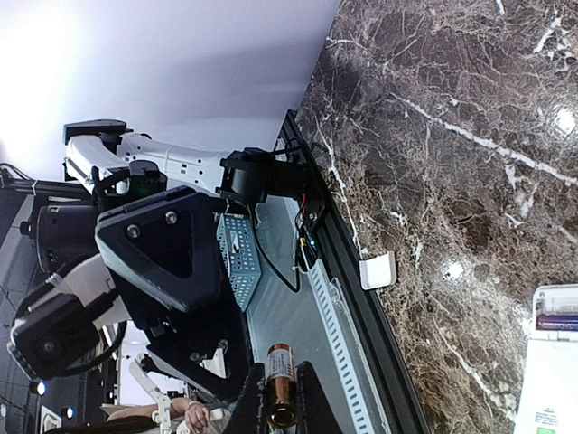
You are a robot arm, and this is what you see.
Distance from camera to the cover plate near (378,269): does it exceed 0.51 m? Nope.
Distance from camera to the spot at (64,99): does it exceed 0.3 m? Yep.
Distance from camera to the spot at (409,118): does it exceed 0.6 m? Nope.
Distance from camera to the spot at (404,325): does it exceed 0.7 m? Nope.
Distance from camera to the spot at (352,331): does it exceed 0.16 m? Yep.
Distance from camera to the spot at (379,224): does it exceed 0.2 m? Yep.
